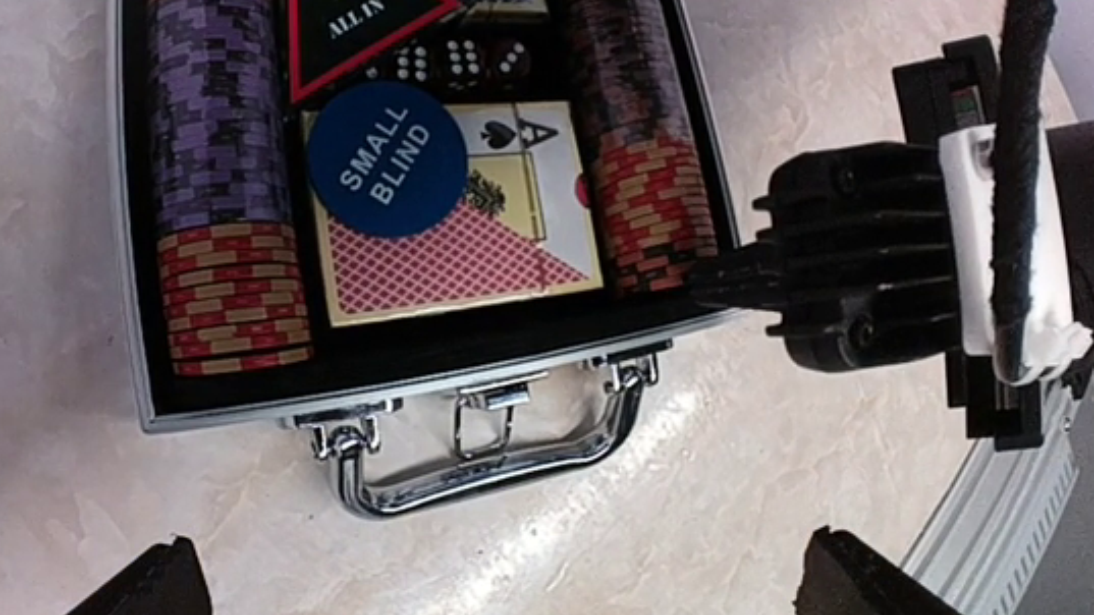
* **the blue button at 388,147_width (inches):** 1.9
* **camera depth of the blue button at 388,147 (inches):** 8.3
